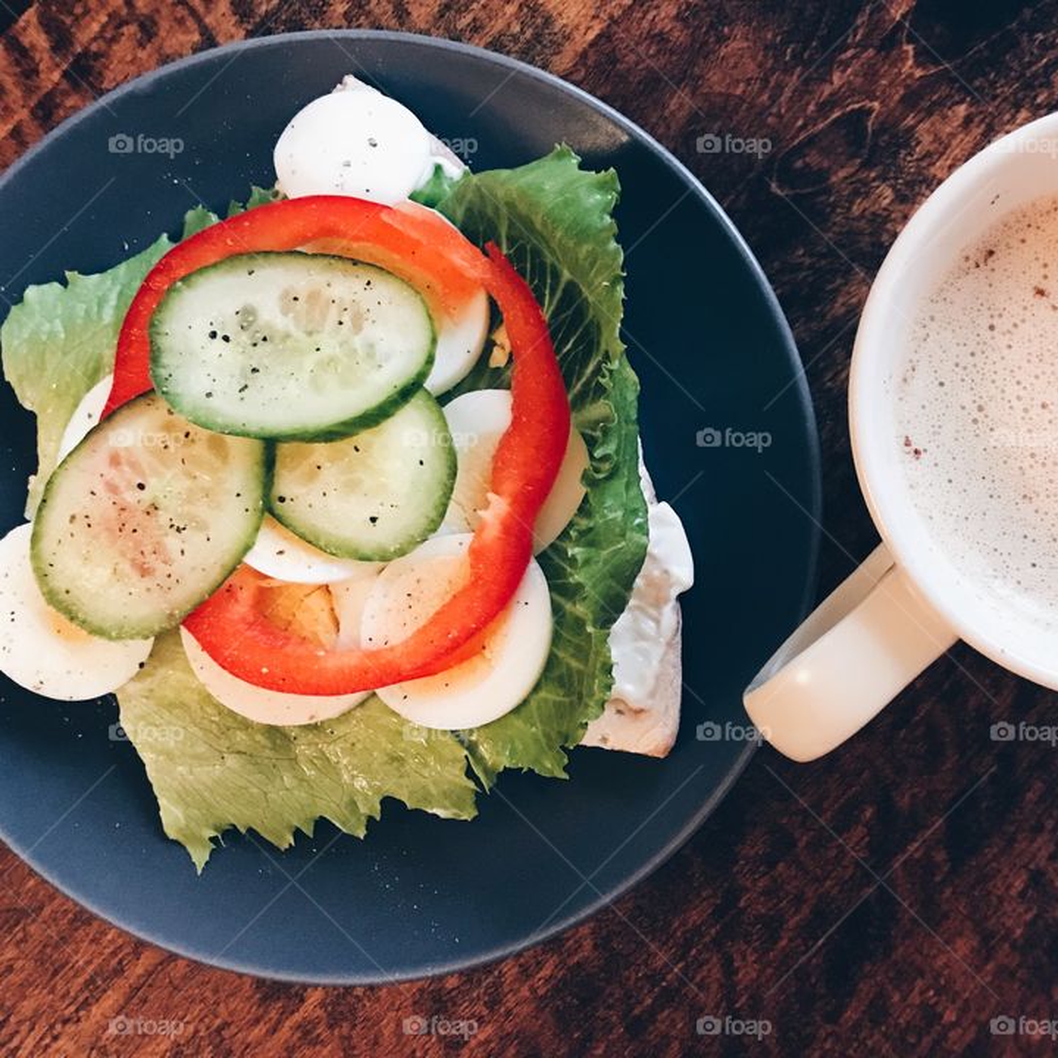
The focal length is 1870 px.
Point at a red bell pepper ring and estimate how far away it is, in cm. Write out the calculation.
Position in the image: (510, 466)
Endpoints: (373, 206), (391, 682)
Size in pixels = √((391 − 373)² + (682 − 206)²) = 476 px
True size ≈ 9.1 cm
Distance from the camera = focal length × true size ÷ size in pixels = 1870 × 9.1 ÷ 476 = 35.8 cm
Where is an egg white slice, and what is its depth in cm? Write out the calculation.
Position in the image: (482, 670)
Endpoints: (387, 567), (522, 700)
Size in pixels = √((522 − 387)² + (700 − 567)²) = 190 px
True size ≈ 3.6 cm
Distance from the camera = focal length × true size ÷ size in pixels = 1870 × 3.6 ÷ 190 = 35.4 cm
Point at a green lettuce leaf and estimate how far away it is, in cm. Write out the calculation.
Position in the image: (603, 412)
Endpoints: (559, 147), (563, 773)
Size in pixels = √((563 − 559)² + (773 − 147)²) = 626 px
True size ≈ 12.1 cm
Distance from the camera = focal length × true size ÷ size in pixels = 1870 × 12.1 ÷ 626 = 36.1 cm
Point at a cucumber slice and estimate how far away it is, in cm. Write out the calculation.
Position in the image: (291, 347)
Endpoints: (153, 347), (435, 344)
Size in pixels = √((435 − 153)² + (347 − 344)²) = 282 px
True size ≈ 5.2 cm
Distance from the camera = focal length × true size ÷ size in pixels = 1870 × 5.2 ÷ 282 = 34.5 cm
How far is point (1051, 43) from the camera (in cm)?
38.8
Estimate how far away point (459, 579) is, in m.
0.35
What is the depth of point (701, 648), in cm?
37.9
